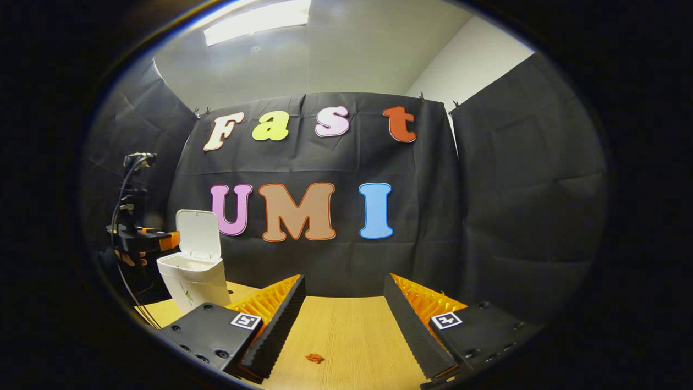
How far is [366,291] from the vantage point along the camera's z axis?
76.2 cm

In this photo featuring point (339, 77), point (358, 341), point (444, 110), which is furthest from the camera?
point (339, 77)

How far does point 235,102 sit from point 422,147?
2.36 metres

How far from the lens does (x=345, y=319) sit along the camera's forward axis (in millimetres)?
542

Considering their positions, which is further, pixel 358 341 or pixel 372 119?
pixel 372 119

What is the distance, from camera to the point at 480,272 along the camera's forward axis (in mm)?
637

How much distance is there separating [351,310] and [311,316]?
0.582 ft

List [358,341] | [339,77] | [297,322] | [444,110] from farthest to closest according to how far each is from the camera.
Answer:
[339,77]
[444,110]
[297,322]
[358,341]

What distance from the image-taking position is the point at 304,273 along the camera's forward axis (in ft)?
2.55

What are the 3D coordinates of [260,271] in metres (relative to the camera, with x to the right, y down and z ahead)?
(-0.436, 0.432, 0.773)

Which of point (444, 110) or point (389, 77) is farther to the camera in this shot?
point (389, 77)

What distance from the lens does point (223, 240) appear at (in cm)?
78.5

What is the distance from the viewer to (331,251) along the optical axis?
2.615 feet

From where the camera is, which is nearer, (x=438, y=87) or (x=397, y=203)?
(x=397, y=203)

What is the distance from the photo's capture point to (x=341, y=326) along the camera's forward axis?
19.10 inches

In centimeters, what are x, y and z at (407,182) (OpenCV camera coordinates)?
(30.9, -7.5, 88.8)

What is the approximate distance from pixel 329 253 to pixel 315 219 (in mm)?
194

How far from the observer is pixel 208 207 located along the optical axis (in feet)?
2.64

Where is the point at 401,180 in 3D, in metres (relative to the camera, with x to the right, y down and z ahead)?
(0.277, -0.087, 0.889)

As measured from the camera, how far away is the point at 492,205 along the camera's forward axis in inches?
26.13

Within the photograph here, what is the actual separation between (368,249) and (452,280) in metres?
0.55

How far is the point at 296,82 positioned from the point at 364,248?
2171mm

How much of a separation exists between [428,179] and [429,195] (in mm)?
98
